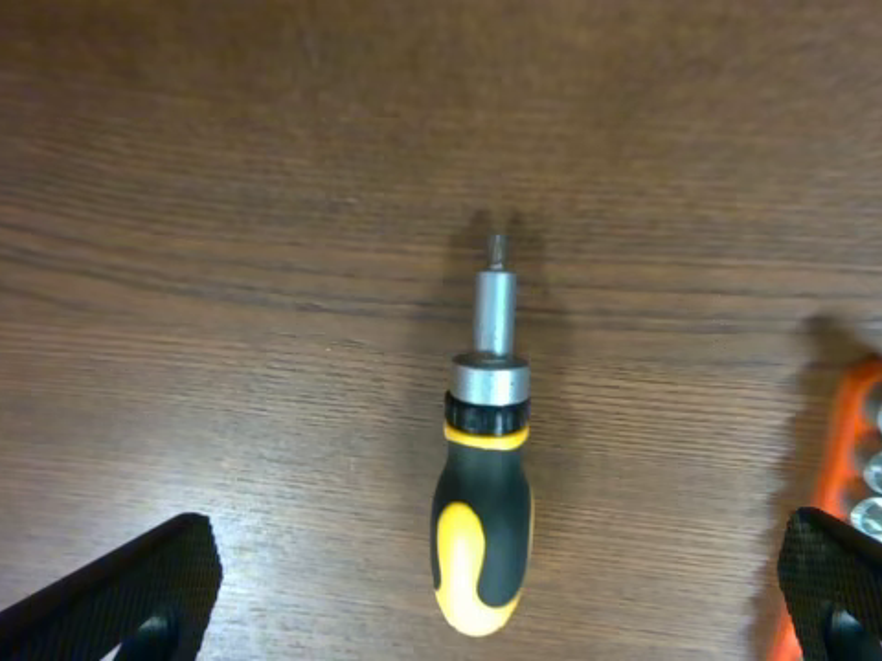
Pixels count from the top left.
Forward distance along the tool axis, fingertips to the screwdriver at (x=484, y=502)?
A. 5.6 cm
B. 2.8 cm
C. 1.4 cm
A
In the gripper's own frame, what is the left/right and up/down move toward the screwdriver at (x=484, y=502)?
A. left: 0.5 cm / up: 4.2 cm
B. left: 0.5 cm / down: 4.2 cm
B
